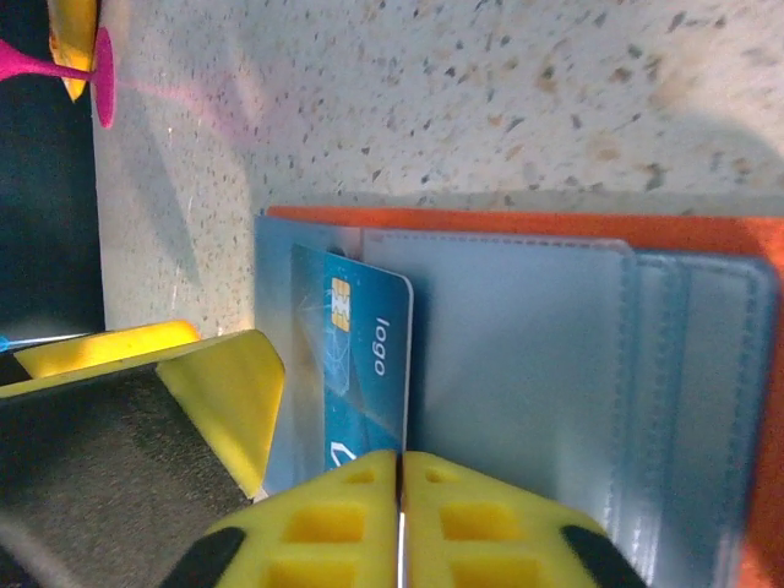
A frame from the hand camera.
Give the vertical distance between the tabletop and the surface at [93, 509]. ~63 millimeters
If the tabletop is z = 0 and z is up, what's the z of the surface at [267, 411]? ~26 millimeters
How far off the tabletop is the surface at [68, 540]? ~67 millimeters
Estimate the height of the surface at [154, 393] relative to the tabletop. ~52 millimeters
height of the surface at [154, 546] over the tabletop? ~54 millimeters
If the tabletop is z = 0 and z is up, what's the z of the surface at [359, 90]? ~0 millimeters
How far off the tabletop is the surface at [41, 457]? ~70 millimeters
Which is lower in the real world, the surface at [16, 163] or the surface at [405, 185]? the surface at [405, 185]
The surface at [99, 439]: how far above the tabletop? ~61 millimeters
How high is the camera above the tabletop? ~71 millimeters
